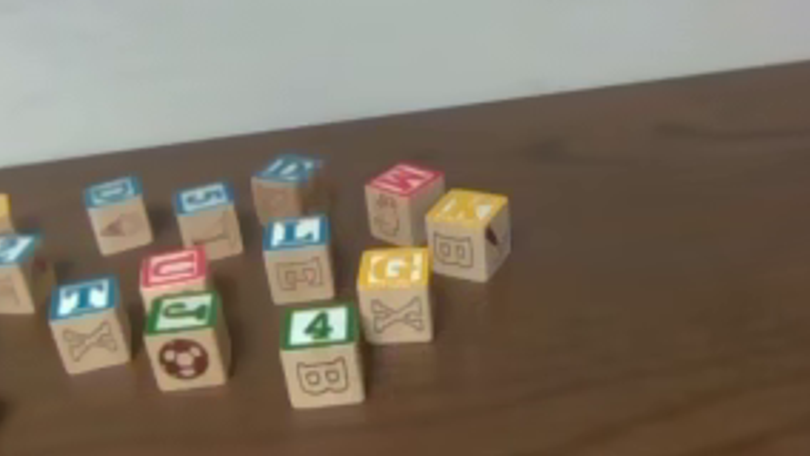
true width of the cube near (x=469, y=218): 1.5in
